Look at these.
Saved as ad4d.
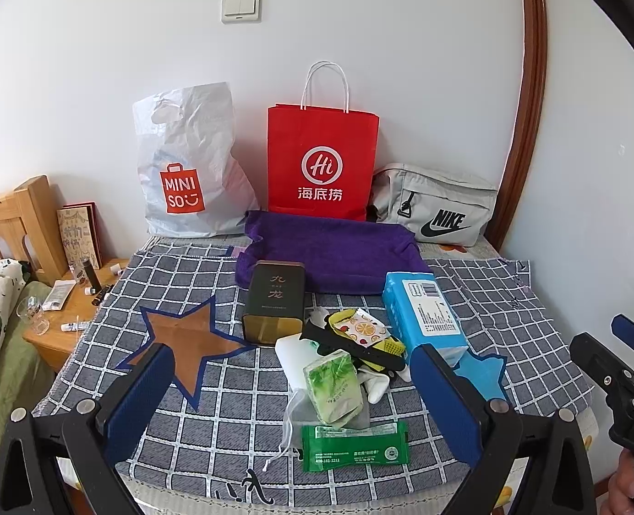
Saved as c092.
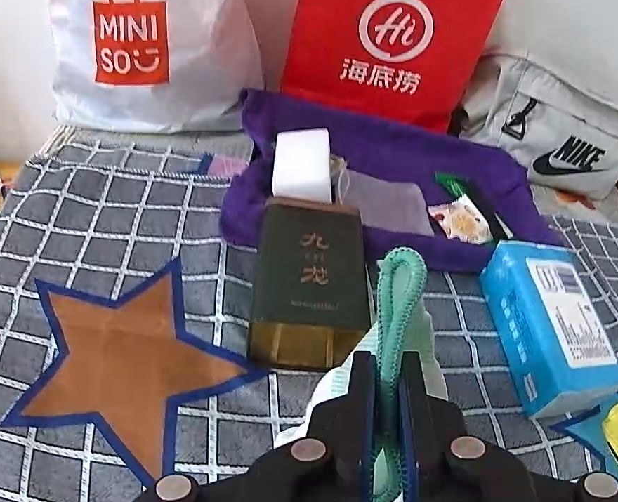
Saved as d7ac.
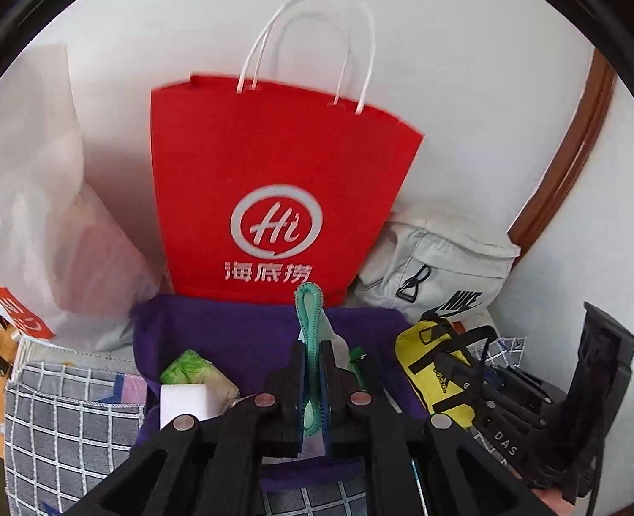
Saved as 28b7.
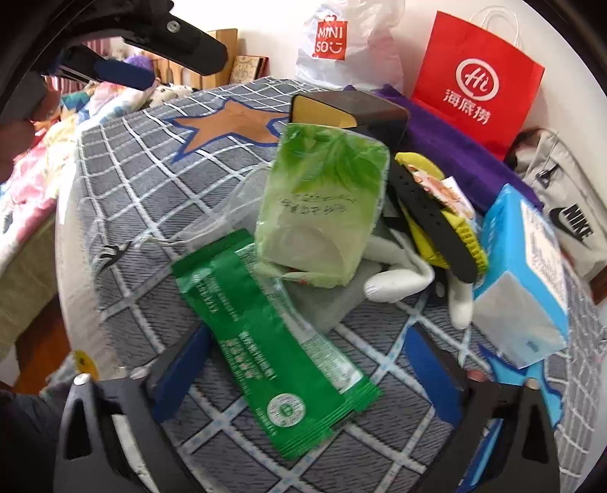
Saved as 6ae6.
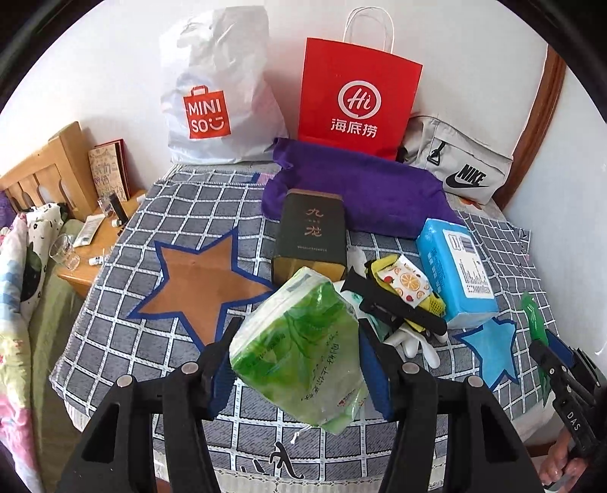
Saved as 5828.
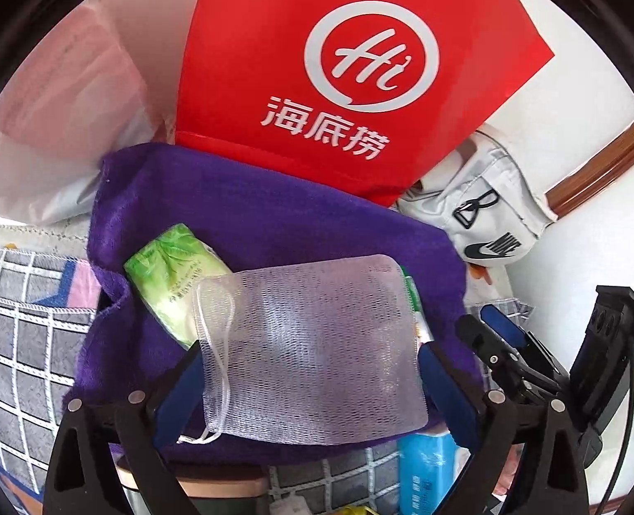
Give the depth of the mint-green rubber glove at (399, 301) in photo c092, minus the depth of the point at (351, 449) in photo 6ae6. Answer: -59 mm
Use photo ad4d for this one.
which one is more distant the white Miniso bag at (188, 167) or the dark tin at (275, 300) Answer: the white Miniso bag
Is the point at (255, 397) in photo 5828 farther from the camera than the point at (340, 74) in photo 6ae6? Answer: no
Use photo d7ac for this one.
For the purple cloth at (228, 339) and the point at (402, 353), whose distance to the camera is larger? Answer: the purple cloth at (228, 339)
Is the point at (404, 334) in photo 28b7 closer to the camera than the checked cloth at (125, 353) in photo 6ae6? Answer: yes
